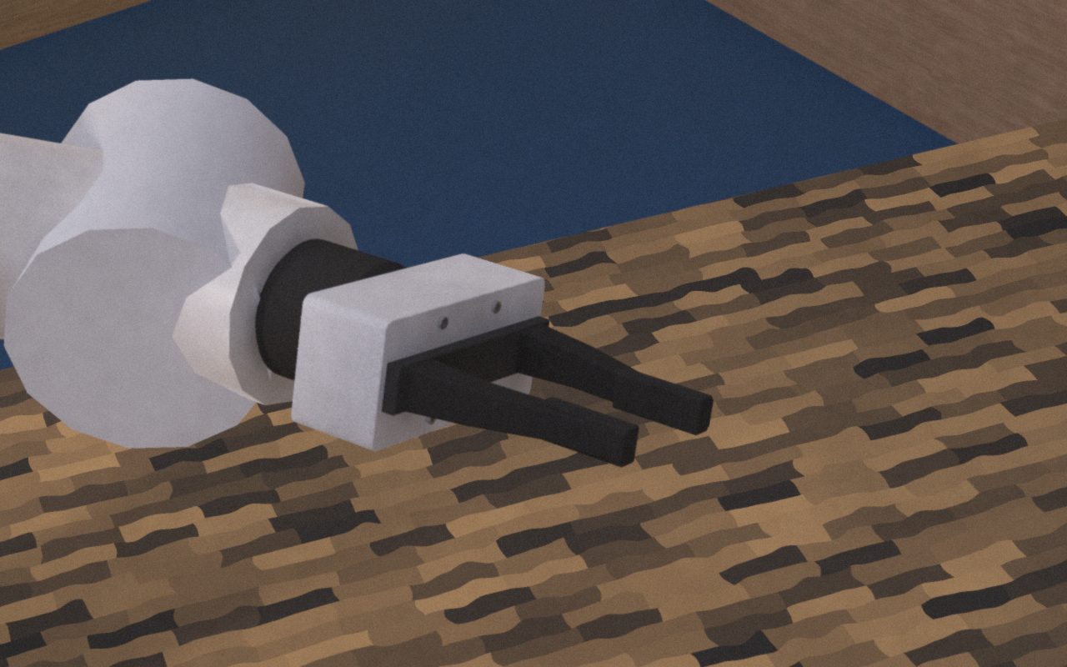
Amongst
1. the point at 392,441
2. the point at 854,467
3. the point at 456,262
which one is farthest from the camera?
the point at 854,467

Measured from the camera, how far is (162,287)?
2.891ft

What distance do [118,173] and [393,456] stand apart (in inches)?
13.49

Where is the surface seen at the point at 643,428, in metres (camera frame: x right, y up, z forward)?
(0.057, -0.049, 1.219)

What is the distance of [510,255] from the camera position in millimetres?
1357

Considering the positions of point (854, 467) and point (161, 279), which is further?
point (854, 467)

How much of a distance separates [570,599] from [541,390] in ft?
0.549

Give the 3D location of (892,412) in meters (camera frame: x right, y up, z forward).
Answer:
(0.186, -0.041, 1.222)

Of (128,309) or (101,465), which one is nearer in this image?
(128,309)

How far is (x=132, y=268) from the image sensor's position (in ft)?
2.877

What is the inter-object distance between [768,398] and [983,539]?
151mm

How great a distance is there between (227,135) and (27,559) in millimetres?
312

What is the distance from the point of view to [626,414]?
122.9cm

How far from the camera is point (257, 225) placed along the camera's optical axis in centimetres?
88.2

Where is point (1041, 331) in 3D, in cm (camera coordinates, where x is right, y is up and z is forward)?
(27.6, 0.1, 127.7)

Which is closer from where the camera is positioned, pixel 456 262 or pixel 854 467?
pixel 456 262

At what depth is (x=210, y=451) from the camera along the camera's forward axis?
1.215 m

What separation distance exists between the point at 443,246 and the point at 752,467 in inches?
72.51

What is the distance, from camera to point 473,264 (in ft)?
2.967

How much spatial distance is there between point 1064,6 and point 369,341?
223.7 centimetres

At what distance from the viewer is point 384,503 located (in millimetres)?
1176

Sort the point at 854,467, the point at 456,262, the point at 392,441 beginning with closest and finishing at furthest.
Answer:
the point at 392,441 < the point at 456,262 < the point at 854,467

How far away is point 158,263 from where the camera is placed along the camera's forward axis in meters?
0.875
